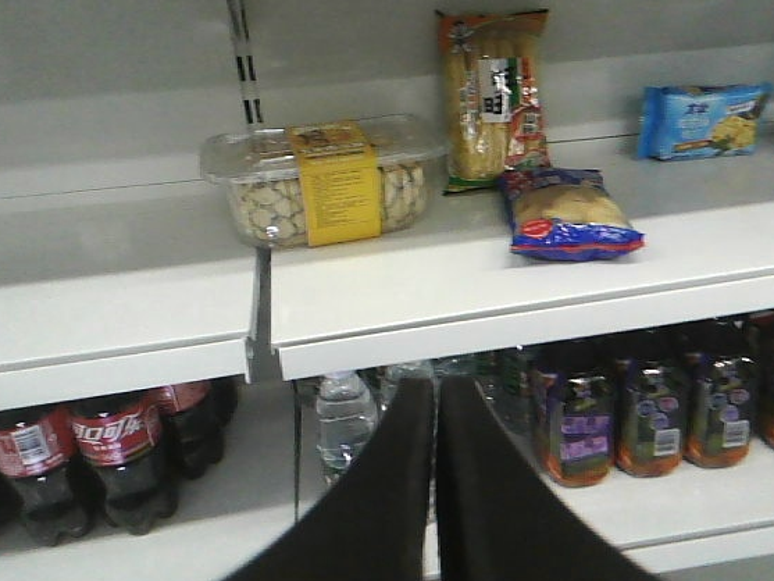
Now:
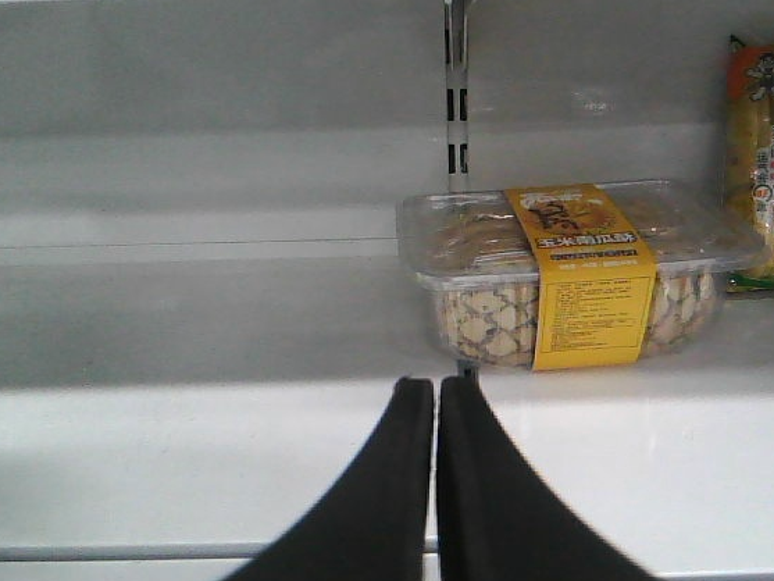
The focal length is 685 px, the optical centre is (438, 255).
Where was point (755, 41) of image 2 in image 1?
[450, 12]
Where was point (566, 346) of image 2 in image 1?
[327, 223]
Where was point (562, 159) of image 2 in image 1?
[333, 107]
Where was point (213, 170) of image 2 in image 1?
[47, 131]
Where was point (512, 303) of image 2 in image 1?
[285, 196]
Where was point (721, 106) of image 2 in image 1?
[441, 62]
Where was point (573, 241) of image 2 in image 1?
[323, 149]
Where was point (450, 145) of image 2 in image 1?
[245, 100]
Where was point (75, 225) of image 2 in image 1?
out of view
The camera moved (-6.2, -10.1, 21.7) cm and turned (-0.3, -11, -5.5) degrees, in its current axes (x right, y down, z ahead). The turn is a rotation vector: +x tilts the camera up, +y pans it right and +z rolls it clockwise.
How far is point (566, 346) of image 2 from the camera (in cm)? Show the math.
Match in image 1: (327, 223)
Lens distortion: small
With the camera's turn undone = (327, 223) rotated by (0.3, 11, 5.5) degrees = (463, 216)
Parallax in y = 216 − 346 = -130 px
Pixels from centre = 216 − 255 = -39 px
Depth = (focal length × move down − pixels from centre × move ahead) ÷ parallax = (685 × (-10.1) − (-39) × 21.7) ÷ (-130) = (-6918.5 − (-846.3)) ÷ (-130) = -6072.2 ÷ (-130) = 46.7 cm
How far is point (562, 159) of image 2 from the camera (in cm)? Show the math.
Match in image 1: (333, 107)
Lens distortion: small
With the camera's turn undone = (333, 107) rotated by (0.3, 11, 5.5) degrees = (480, 102)
Parallax in x = 480 − 562 = -82 px
Pixels from centre = 480 − 438 = 42 px
Depth = (focal length × move right − pixels from centre × move ahead) ÷ parallax = (685 × (-6.2) − 42 × 21.7) ÷ (-82) = (-4247 − 911.4) ÷ (-82) = -5158.4 ÷ (-82) = 62.9 cm
